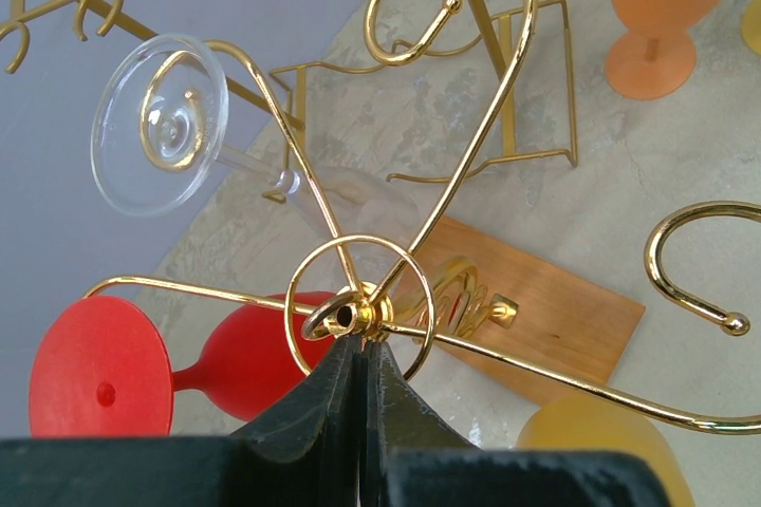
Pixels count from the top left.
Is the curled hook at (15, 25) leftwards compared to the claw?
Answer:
Yep.
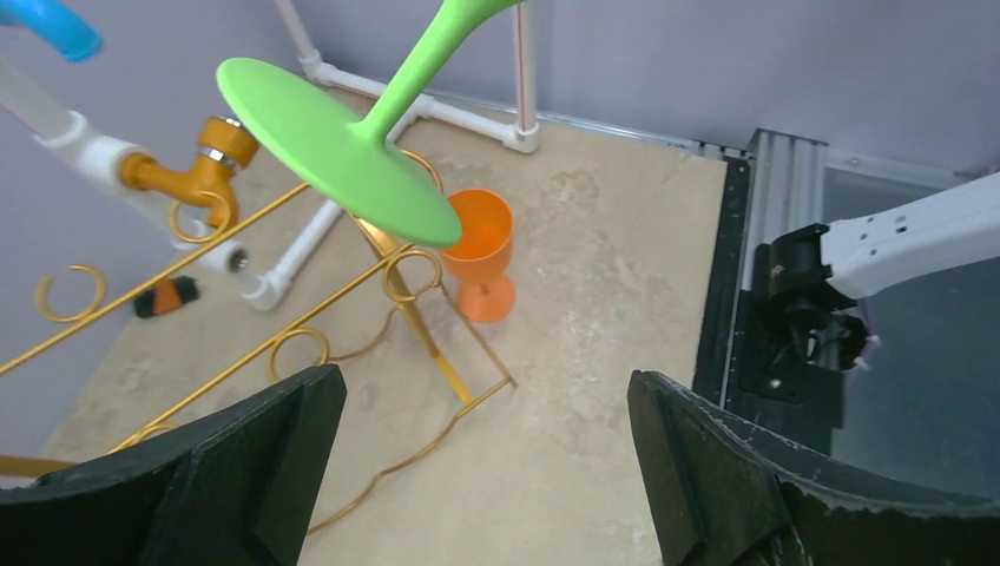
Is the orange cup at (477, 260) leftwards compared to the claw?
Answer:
Yep.
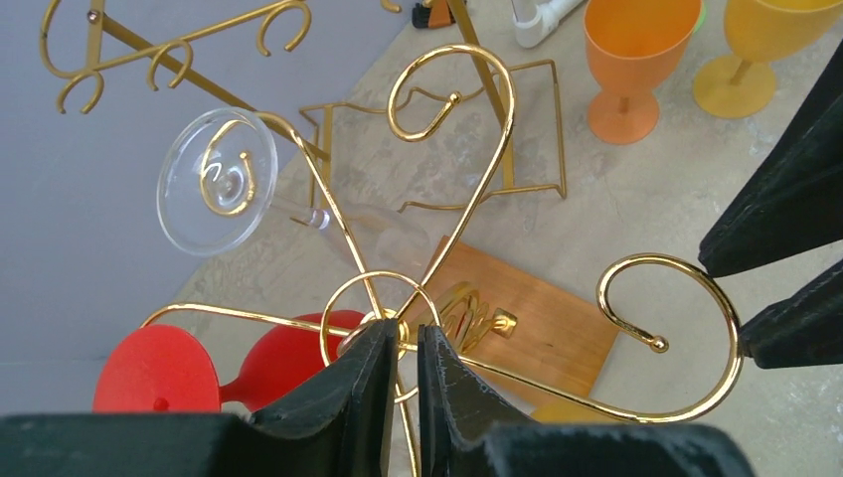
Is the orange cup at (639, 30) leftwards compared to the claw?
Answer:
Nope.
